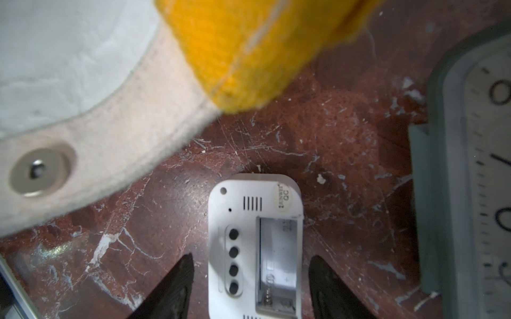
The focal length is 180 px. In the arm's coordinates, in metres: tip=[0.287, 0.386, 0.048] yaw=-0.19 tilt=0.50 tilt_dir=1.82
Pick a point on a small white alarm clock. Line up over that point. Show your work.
Small white alarm clock: pixel (254, 248)
Spot straight below the gripper: (253, 256)
Offset right in the image ≈ 0.000 m
Offset up in the image ≈ 0.004 m
Image right, in the arm's axes = (cos(yaw), sin(yaw)) = (cos(-0.19), sin(-0.19)) = (0.982, -0.189)
Image up, in the arm's axes = (-sin(yaw), cos(yaw)) = (0.189, 0.982)
Move = offset right · image right + offset up · image up = 0.000 · (0.982, -0.189) + 0.004 · (0.189, 0.982) = (0.001, 0.004) m
Goal = tip + move = (0.287, 0.386) + (0.001, 0.004) = (0.288, 0.390) m
Distance to move = √(0.001² + 0.004²) = 0.004 m
Lined up before moving (within 0.02 m)? 0.004 < 0.02, so yes
